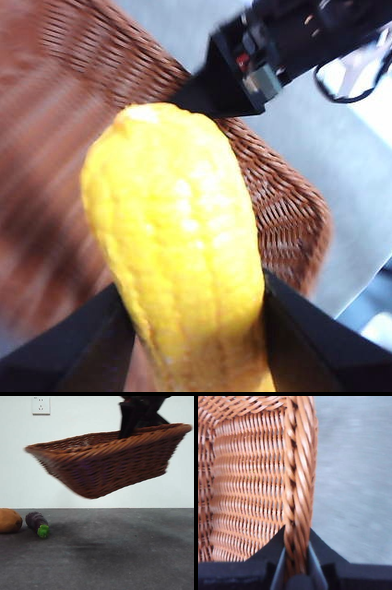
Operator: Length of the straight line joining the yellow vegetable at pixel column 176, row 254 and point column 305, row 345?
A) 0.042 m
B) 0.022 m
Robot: A
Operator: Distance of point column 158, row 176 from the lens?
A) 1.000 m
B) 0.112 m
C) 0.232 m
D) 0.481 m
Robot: B
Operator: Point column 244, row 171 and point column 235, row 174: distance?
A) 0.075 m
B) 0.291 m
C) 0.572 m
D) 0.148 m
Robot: B
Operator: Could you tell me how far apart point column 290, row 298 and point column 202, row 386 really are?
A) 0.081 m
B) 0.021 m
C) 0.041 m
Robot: C
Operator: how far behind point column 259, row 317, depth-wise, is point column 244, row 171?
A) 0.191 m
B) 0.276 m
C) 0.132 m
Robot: B
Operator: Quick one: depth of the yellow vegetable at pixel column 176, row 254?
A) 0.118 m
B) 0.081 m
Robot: A
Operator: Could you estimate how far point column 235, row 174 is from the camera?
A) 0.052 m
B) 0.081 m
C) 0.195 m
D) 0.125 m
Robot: D
